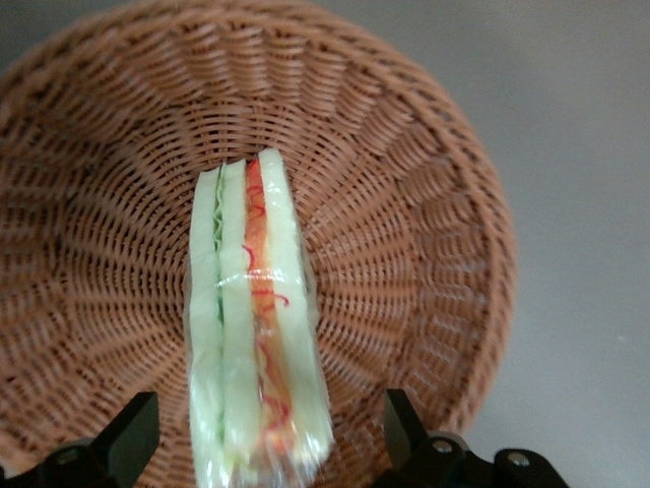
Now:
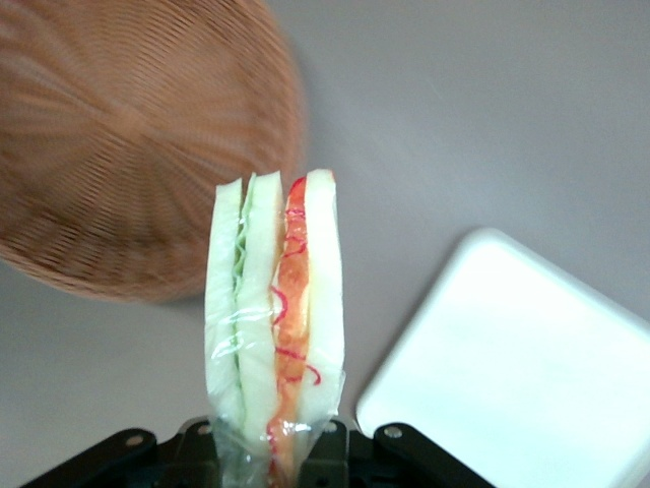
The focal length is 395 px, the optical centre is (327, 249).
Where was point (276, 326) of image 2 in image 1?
moved
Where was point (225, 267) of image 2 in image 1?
moved
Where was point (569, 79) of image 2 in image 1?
out of view
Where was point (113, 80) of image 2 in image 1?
hidden
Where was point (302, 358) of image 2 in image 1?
moved
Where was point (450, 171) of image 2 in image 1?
[599, 424]
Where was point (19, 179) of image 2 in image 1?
[46, 312]
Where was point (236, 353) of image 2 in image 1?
moved
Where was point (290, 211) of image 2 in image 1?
moved
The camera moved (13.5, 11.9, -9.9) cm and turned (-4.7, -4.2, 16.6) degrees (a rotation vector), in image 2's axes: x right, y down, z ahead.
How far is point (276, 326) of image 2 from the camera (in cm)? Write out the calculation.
Match in image 1: it moved, so can't triangulate
Depth by eye ~ 11.0 cm
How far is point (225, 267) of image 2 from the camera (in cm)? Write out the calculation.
Match in image 1: it moved, so can't triangulate
Depth by eye ~ 11.8 cm
